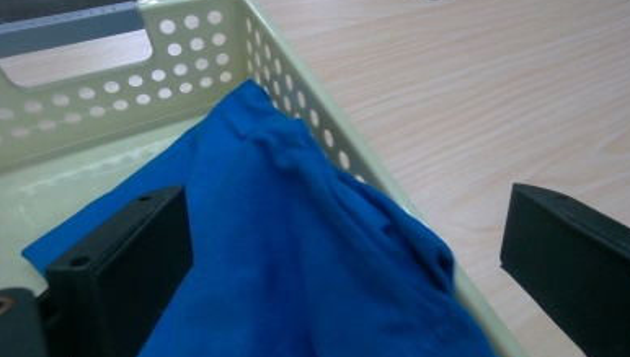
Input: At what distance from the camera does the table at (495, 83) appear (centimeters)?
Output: About 31.5cm
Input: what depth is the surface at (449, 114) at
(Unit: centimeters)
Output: About 28.9cm
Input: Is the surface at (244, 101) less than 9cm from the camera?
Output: No
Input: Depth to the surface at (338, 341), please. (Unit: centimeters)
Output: About 13.8cm
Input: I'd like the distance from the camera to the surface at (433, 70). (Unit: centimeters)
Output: About 32.0cm
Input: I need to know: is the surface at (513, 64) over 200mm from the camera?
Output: Yes
